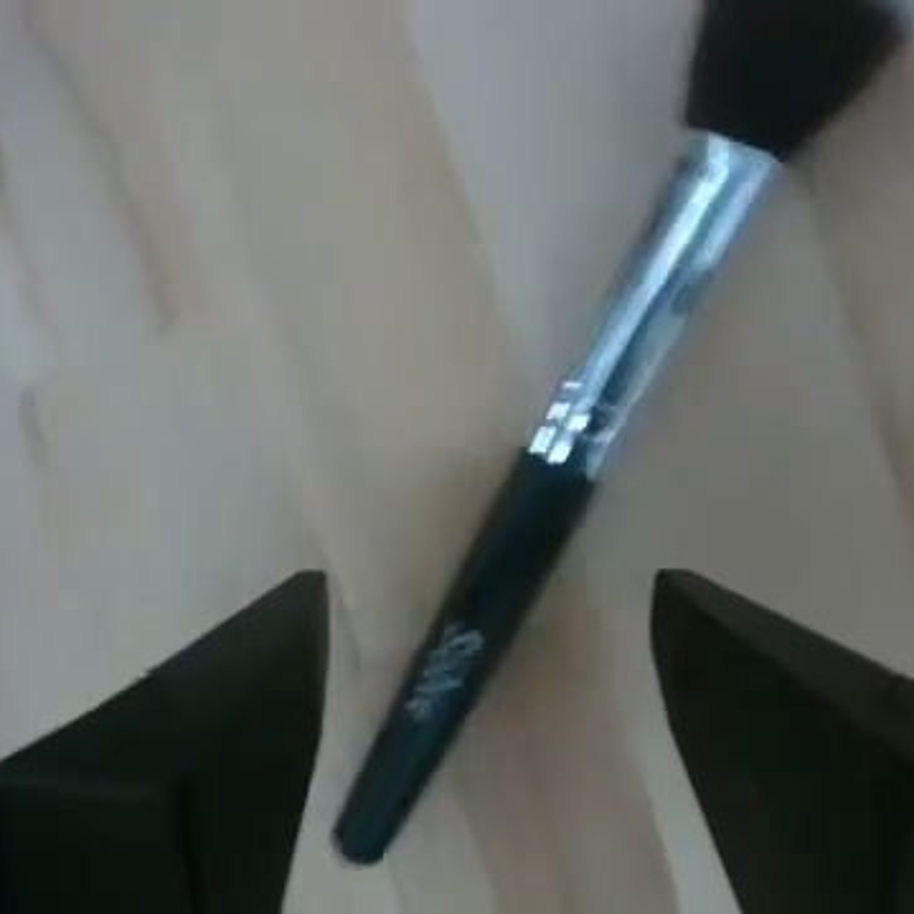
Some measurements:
Question: How far is the dark-handled brush located at (788, 52) from the end of the gripper fingers?
Answer: 7.9 centimetres

